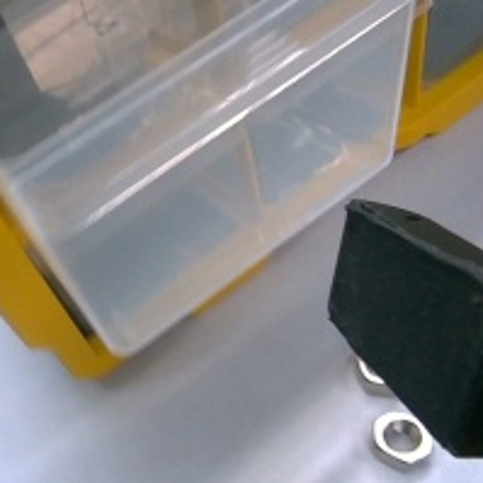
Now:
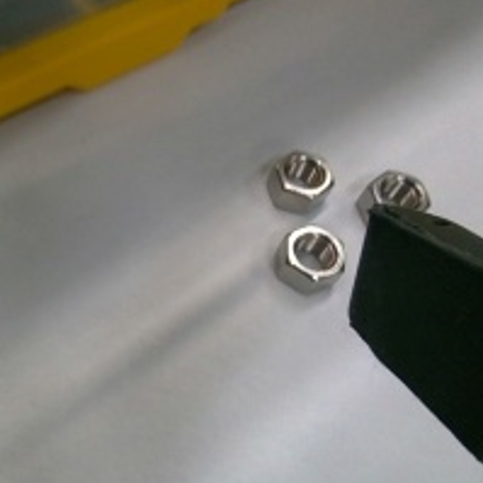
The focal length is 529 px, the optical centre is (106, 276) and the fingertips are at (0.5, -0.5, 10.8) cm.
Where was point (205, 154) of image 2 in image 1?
[298, 352]
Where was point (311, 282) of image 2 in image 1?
[407, 465]
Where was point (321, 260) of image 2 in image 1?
[413, 438]
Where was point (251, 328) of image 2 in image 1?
out of view
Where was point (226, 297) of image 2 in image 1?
[335, 480]
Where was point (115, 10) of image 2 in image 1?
[211, 252]
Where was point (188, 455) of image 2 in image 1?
out of view
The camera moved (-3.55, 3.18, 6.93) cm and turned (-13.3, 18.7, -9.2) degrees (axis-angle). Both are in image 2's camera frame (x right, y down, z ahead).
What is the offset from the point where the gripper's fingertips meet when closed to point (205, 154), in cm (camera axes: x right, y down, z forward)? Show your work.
Same point in image 1: (298, 352)
Lens distortion: small
Corrected for the turn = (298, 352) rotated by (13.3, -18.7, 9.2) degrees = (113, 242)
Shift in x = 113 − 205 = -92 px
Pixels from centre = 113 − 106 = 7 px
Depth = (focal length × move right − pixels from centre × move ahead) / shift = (529 × (-3.55) − 7 × 6.93) / (-92) = (-1877.95 − 48.51) / (-92) = -1926.46 / (-92) = 20.9 cm
Right of the camera = (x − centre x) × depth / focal length = (205 − 106) × 20.9 / 529 = 3.9 cm
Down from the camera = (y − centre y) × depth / focal length = (154 − 276) × 20.9 / 529 = -4.8 cm
Offset = (right, down, depth) − fingertips = (3.9, -4.8, 20.9) − (0.5, -0.5, 10.8) = (3.4, -4.3, 10.1) cm
Would the fingertips close on that exact spot? no
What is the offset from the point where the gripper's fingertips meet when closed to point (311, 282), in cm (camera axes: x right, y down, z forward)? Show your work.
Same point in image 1: (407, 465)
Lens distortion: small
Corrected for the turn = (407, 465) rotated by (13.3, -18.7, 9.2) degrees = (180, 347)
Shift in x = 180 − 311 = -131 px
Pixels from centre = 180 − 106 = 74 px
Depth = (focal length × move right − pixels from centre × move ahead) / shift = (529 × (-3.55) − 74 × 6.93) / (-131) = (-1877.95 − 512.82) / (-131) = -2390.77 / (-131) = 18.3 cm
Right of the camera = (x − centre x) × depth / focal length = (311 − 106) × 18.3 / 529 = 7.1 cm
Down from the camera = (y − centre y) × depth / focal length = (282 − 276) × 18.3 / 529 = 0.2 cm
Offset = (right, down, depth) − fingertips = (7.1, 0.2, 18.3) − (0.5, -0.5, 10.8) = (6.6, 0.7, 7.5) cm
Would the fingertips close on that exact spot? no
